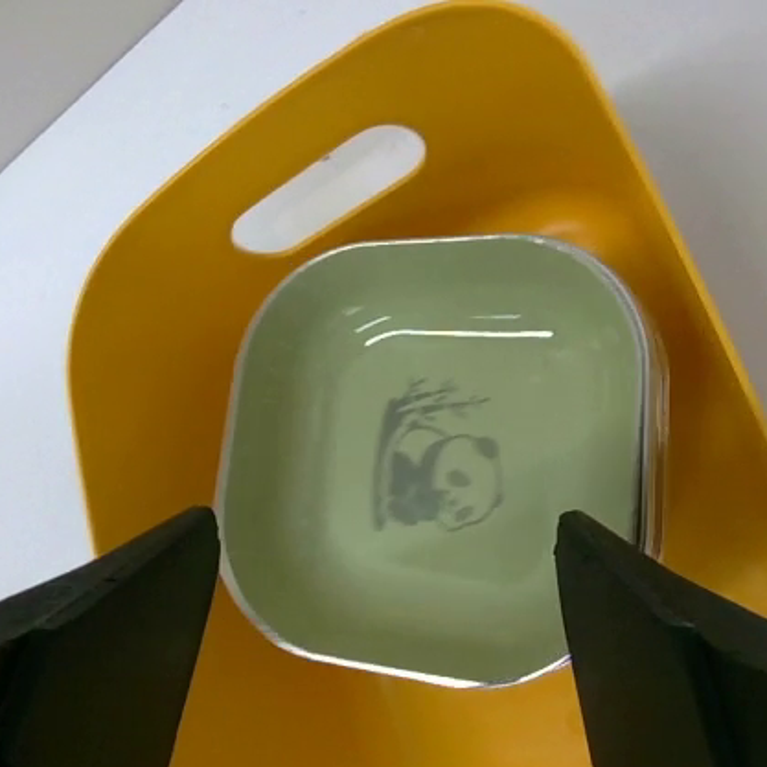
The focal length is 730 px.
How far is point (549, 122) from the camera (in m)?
0.23
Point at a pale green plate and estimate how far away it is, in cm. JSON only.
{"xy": [442, 394], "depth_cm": 27.7}
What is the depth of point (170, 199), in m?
0.25
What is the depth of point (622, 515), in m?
0.22
